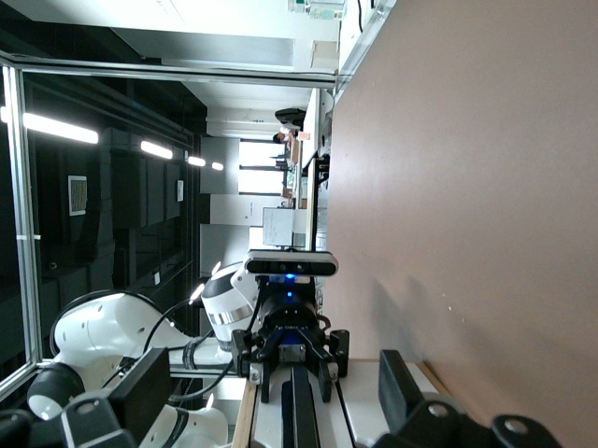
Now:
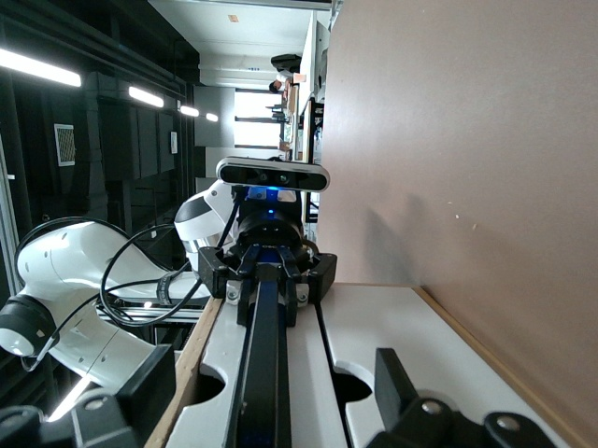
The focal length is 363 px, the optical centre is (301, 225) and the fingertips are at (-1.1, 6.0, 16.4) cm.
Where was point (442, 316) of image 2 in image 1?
[442, 393]
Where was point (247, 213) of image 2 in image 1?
[268, 295]
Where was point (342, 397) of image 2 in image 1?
out of view
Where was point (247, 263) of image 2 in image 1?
[269, 344]
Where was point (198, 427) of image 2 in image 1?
out of view
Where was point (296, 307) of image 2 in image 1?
[330, 386]
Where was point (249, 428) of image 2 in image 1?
out of view
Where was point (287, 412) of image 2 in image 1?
out of view
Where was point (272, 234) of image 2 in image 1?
[292, 316]
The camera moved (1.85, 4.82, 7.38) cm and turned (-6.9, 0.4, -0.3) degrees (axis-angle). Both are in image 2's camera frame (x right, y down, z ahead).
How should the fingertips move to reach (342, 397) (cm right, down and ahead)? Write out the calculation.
In image 1: out of view, so can't triangulate
Depth ≈ 21.8 cm
Right of the camera = (x - centre x) × depth / focal length = (342 - 301) × 21.8 / 363 = 2.5 cm
Down from the camera = (y - centre y) × depth / focal length = (397 - 225) × 21.8 / 363 = 10.3 cm
Offset = (right, down, depth) - fingertips = (2.5, 10.3, 21.8) - (-1.1, 6.0, 16.4) = (3.6, 4.3, 5.4) cm
Between the fingers? no
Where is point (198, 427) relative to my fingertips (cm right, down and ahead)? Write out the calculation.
In image 1: out of view, so can't triangulate
Depth ≈ 16.9 cm
Right of the camera = (x - centre x) × depth / focal length = (198 - 301) × 16.9 / 363 = -4.8 cm
Down from the camera = (y - centre y) × depth / focal length = (427 - 225) × 16.9 / 363 = 9.4 cm
Offset = (right, down, depth) - fingertips = (-4.8, 9.4, 16.9) - (-1.1, 6.0, 16.4) = (-3.7, 3.4, 0.5) cm
Between the fingers? no
